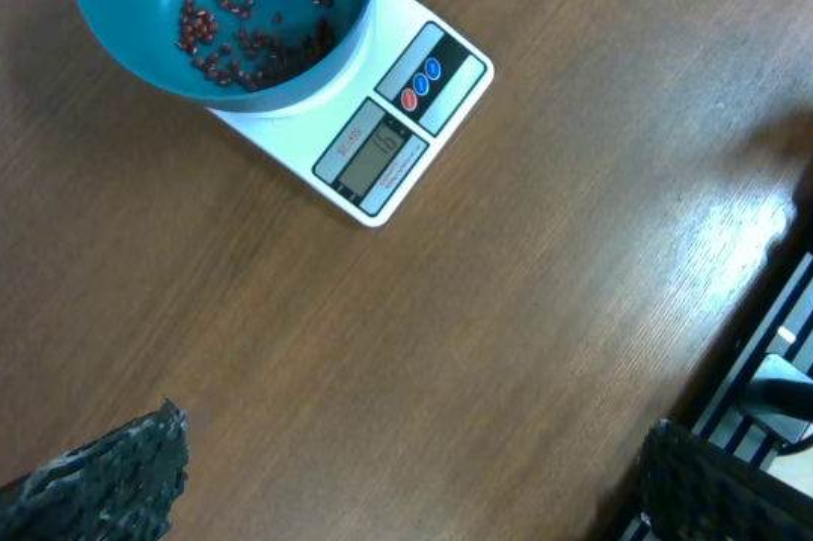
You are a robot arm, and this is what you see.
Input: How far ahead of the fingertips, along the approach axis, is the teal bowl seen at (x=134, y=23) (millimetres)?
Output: 260 mm
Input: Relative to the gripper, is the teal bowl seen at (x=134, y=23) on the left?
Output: Yes
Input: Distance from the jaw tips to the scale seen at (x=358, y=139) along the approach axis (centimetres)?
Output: 27.9 cm
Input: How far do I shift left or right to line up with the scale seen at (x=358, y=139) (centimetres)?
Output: Left 4.5 cm
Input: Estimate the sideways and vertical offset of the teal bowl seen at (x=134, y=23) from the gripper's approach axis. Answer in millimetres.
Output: Left 175 mm; up 77 mm
